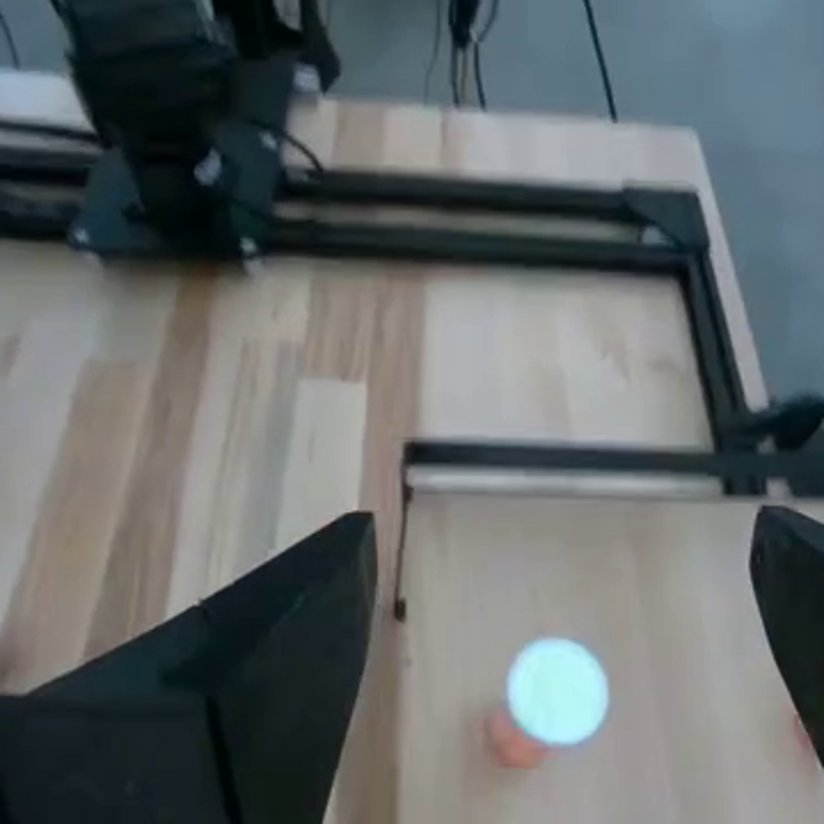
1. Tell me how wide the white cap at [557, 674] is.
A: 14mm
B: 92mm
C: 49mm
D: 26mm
D
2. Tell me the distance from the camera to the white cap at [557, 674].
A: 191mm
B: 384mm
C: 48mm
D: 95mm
A
